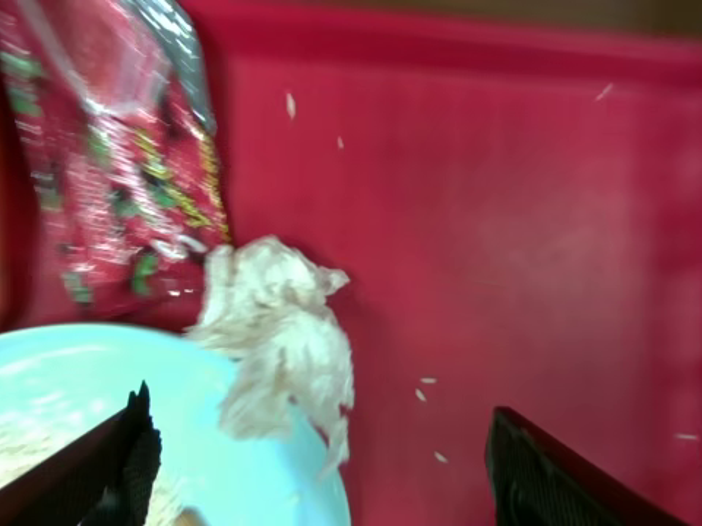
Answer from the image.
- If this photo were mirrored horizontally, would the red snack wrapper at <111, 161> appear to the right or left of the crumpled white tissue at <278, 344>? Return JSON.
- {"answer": "right"}
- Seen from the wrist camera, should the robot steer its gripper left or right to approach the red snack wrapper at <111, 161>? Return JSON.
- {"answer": "left"}
